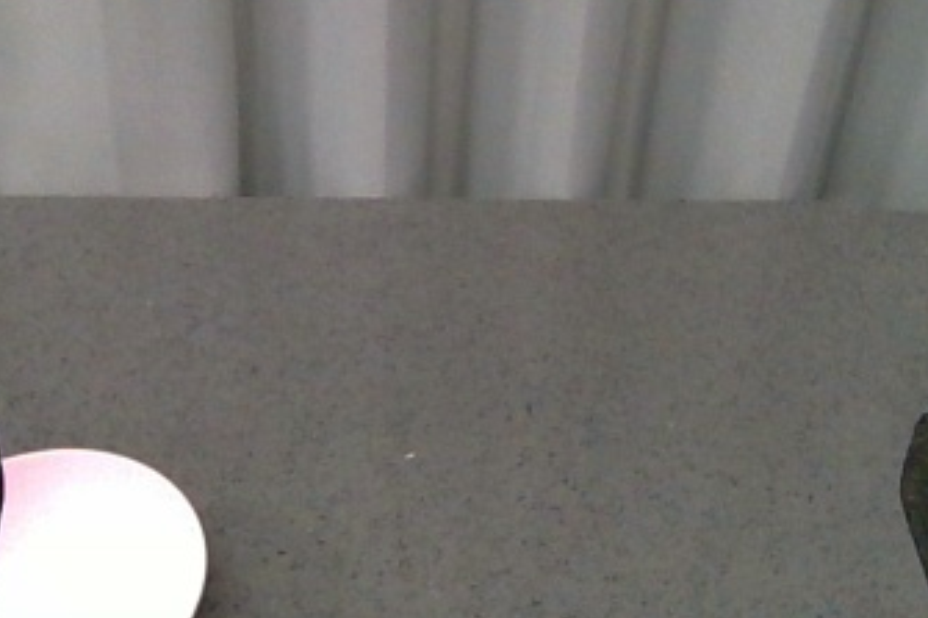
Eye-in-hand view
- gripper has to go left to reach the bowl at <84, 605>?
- Yes
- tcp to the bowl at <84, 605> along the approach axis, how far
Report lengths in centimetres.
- 21.6 cm ahead.
